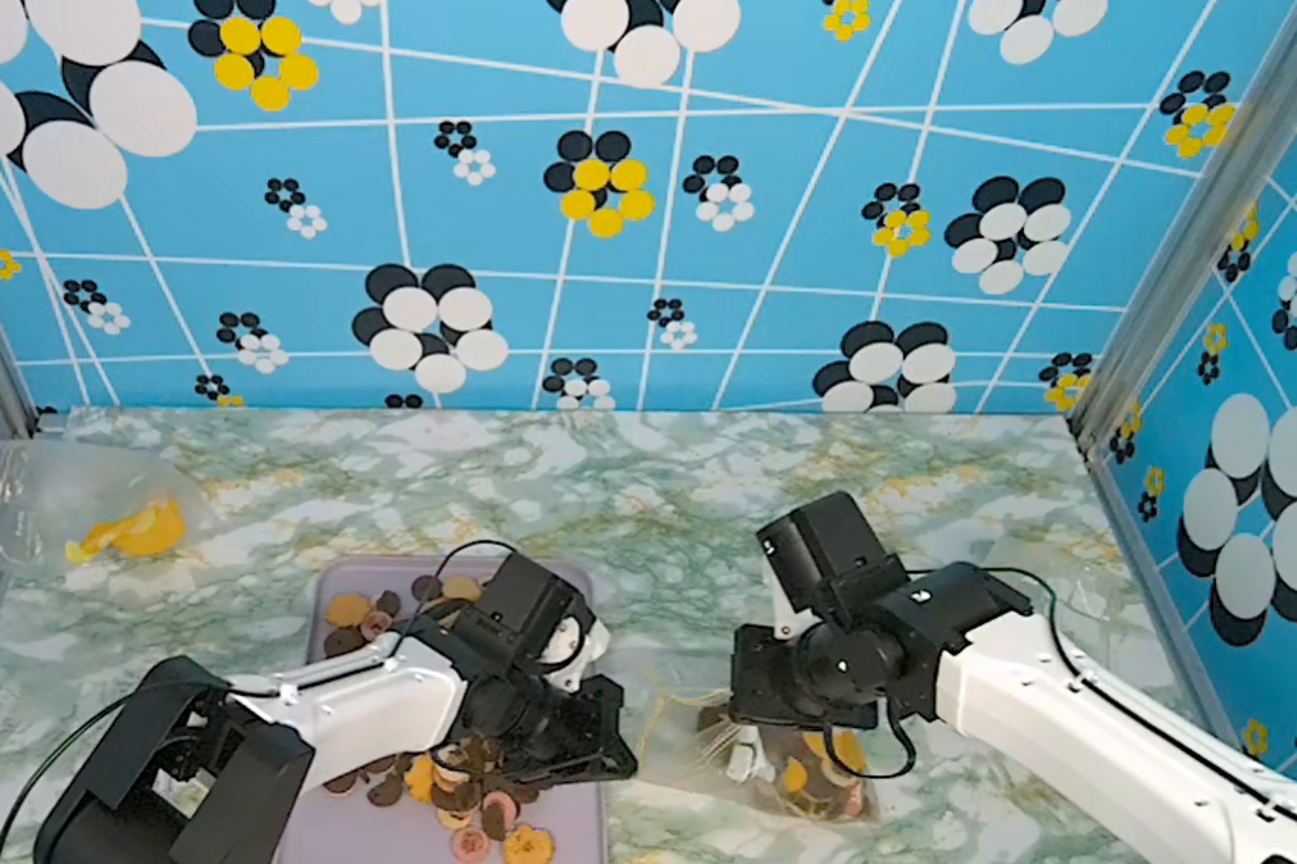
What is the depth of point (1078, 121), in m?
0.99
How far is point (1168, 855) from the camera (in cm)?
49.6
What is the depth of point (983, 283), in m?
1.13
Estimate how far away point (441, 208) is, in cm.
106.7
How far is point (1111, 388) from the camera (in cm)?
119.6
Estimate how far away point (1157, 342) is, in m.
1.14
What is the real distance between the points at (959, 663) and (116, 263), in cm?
87.1
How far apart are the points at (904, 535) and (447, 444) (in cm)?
47.9
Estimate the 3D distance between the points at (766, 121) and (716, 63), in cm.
7.8
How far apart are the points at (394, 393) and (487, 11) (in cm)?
43.2
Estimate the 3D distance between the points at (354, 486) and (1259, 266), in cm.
87.0
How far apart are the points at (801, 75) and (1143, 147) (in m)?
0.33
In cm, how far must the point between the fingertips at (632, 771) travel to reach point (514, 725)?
15.5
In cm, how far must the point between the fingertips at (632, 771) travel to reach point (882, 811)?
21.9
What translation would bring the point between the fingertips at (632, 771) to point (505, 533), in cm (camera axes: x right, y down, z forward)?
-9.9, -19.1, 22.1
